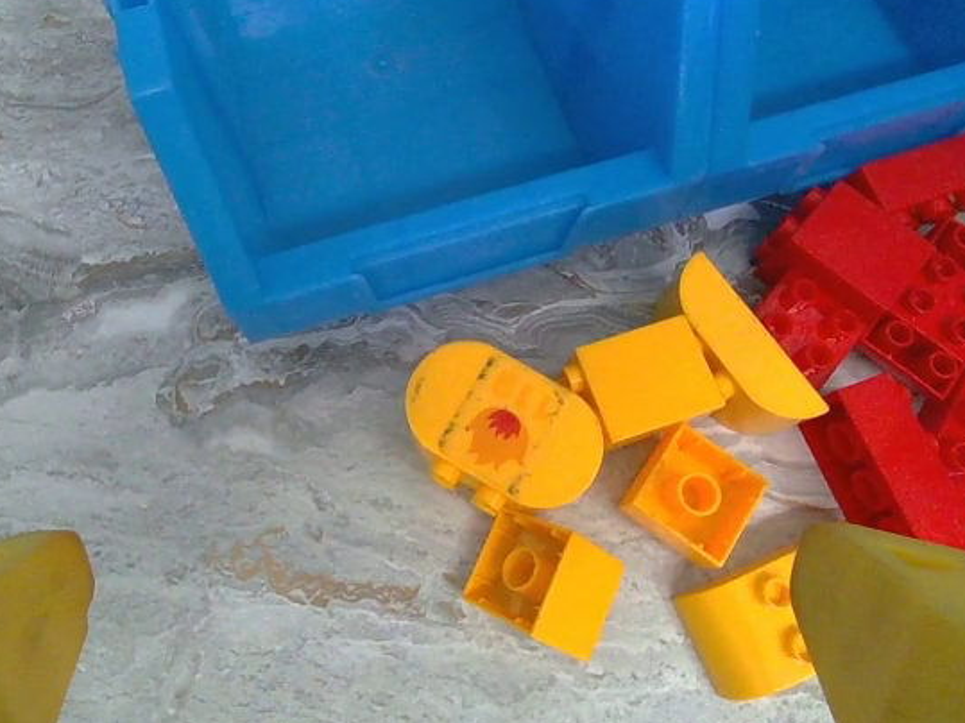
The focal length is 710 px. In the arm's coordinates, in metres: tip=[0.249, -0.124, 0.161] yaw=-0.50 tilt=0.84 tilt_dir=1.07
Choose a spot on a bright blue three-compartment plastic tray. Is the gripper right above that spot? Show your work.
Bright blue three-compartment plastic tray: pixel (412, 86)
Going straight down, the gripper lands at: (435, 586)
Offset right in the picture: about -0.010 m
Offset up in the picture: about 0.193 m
Picture right, in the arm's axes = (cos(yaw), sin(yaw)) = (cos(-0.50), sin(-0.50)) = (0.878, -0.479)
Picture up, in the arm's axes = (-sin(yaw), cos(yaw)) = (0.479, 0.878)
Move = offset right * picture right + offset up * picture up = -0.010 * (0.878, -0.479) + 0.193 * (0.479, 0.878) = (0.084, 0.174) m
Goal = tip + move = (0.249, -0.124) + (0.084, 0.174) = (0.333, 0.050) m
Length of the move = sqrt(0.084^2 + 0.174^2) = 0.193 m
Lined up (within 0.02 m)? 0.193 >= 0.02, so no
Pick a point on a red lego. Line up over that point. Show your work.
Red lego: pixel (874, 453)
Going straight down, the gripper lands at: (435, 586)
Offset right in the picture: about 0.133 m
Offset up in the picture: about 0.038 m
Picture right, in the arm's axes = (cos(yaw), sin(yaw)) = (cos(-0.50), sin(-0.50)) = (0.878, -0.479)
Picture up, in the arm's axes = (-sin(yaw), cos(yaw)) = (0.479, 0.878)
Move = offset right * picture right + offset up * picture up = 0.133 * (0.878, -0.479) + 0.038 * (0.479, 0.878) = (0.135, -0.030) m
Goal = tip + move = (0.249, -0.124) + (0.135, -0.030) = (0.384, -0.154) m
Length of the move = sqrt(0.135^2 + (-0.030)^2) = 0.138 m
Lined up before the move (within 0.02 m)? 0.138 >= 0.02, so no
